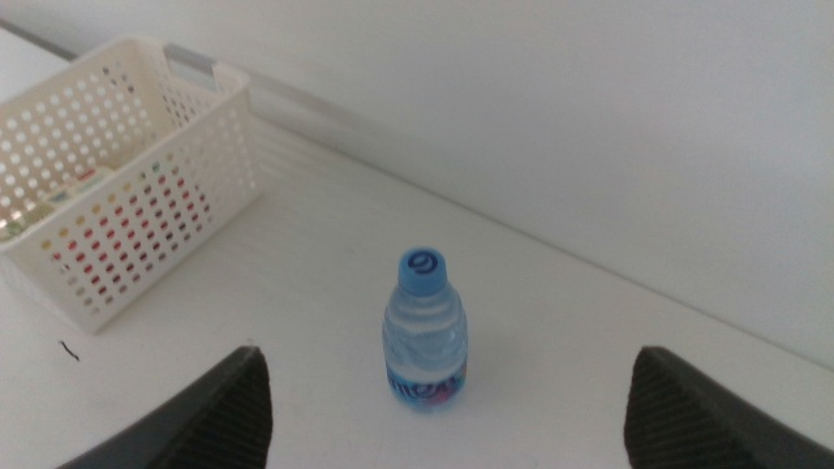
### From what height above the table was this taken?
45.3cm

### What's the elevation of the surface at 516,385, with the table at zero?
0.0cm

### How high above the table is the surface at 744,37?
25.8cm

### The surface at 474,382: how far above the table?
0.0cm

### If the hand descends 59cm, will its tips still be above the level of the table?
no

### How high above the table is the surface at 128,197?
11.3cm

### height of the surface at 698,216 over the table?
10.1cm

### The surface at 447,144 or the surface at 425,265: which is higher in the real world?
the surface at 425,265

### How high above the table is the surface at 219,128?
11.4cm

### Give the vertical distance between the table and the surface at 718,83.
22.2cm

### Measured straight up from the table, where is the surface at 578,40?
22.3cm

